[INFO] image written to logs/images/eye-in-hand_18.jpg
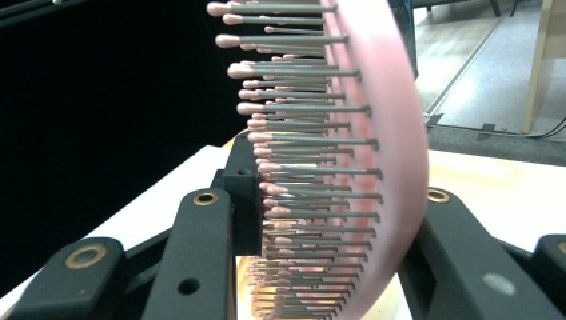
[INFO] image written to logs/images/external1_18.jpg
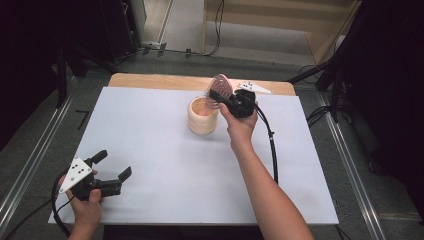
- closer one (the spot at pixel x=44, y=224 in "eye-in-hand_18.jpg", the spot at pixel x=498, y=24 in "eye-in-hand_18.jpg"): the spot at pixel x=44, y=224 in "eye-in-hand_18.jpg"
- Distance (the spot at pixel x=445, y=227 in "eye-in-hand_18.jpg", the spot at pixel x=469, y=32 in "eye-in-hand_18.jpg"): 308.0 cm
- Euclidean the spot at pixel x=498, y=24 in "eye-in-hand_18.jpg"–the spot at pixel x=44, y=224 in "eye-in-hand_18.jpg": 325.3 cm
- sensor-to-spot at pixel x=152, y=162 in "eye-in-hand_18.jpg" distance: 107.8 cm
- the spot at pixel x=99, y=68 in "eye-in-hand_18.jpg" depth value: 91.7 cm
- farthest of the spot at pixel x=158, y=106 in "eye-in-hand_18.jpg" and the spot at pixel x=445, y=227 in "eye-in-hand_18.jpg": the spot at pixel x=158, y=106 in "eye-in-hand_18.jpg"
